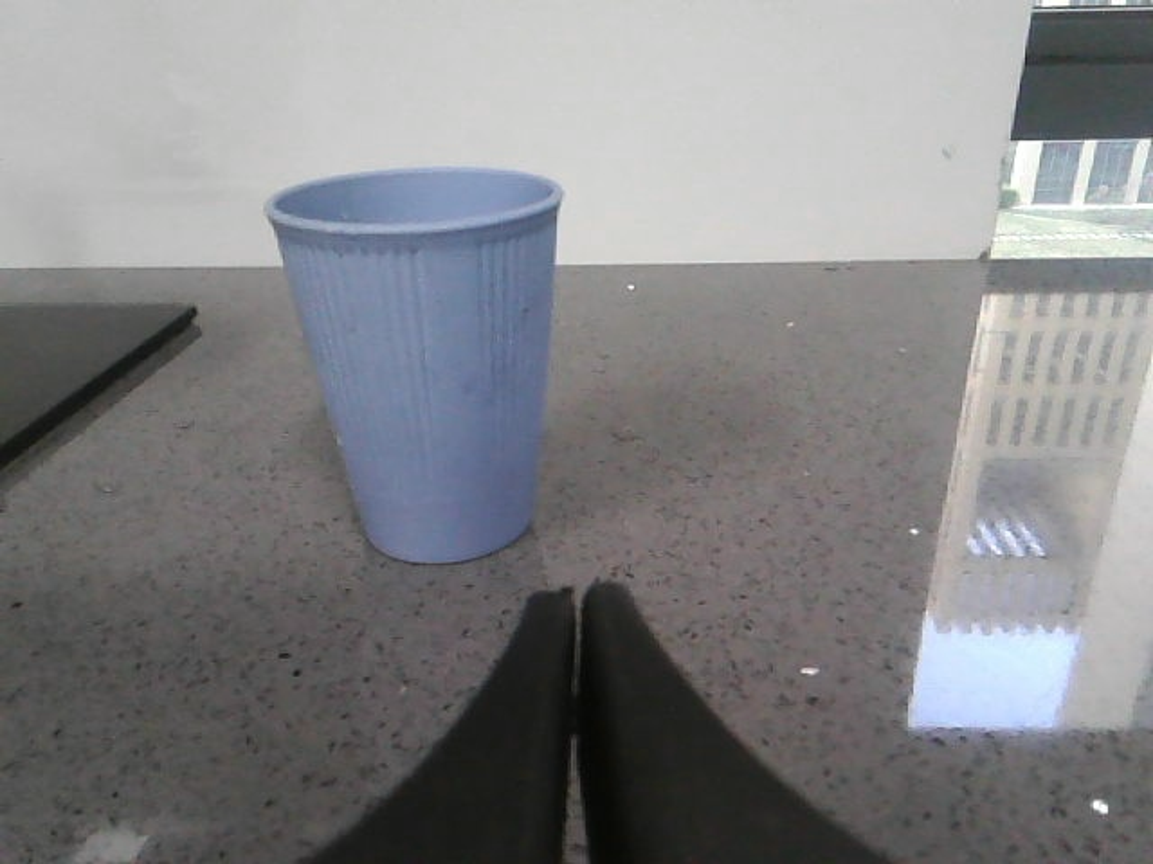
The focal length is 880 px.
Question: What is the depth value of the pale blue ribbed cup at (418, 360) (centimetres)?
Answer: ~23.4 cm

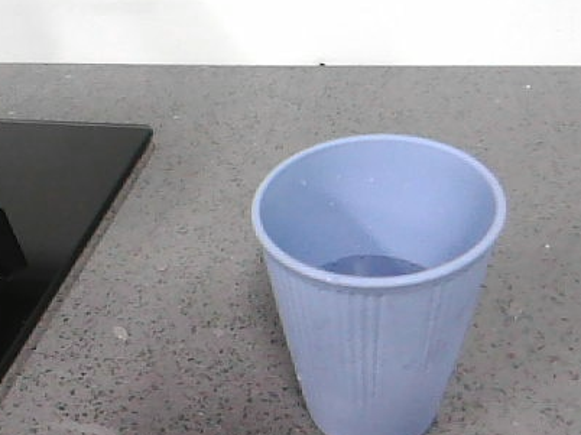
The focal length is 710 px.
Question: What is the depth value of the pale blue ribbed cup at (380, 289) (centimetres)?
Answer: ~20.9 cm

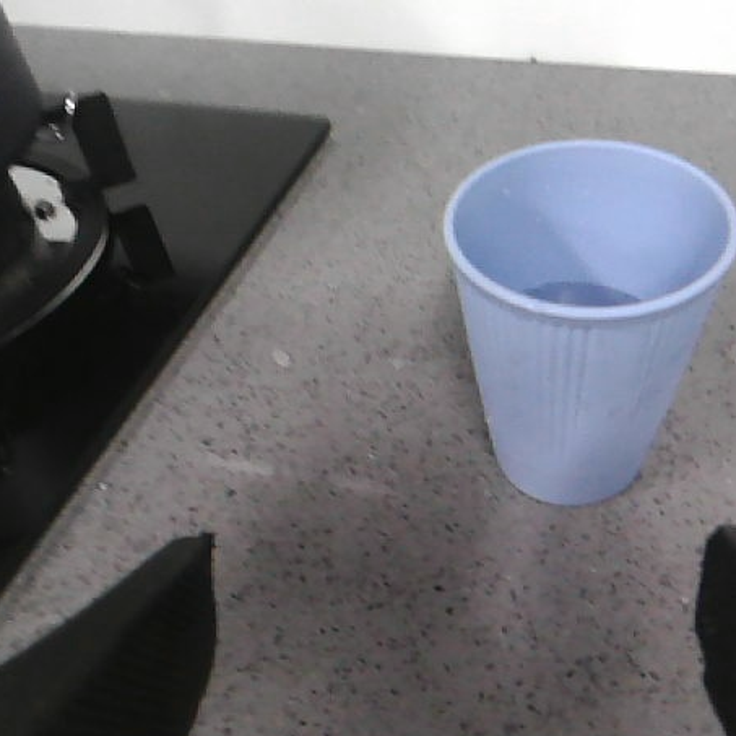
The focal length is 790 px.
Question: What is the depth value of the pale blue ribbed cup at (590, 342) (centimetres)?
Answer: ~20.8 cm

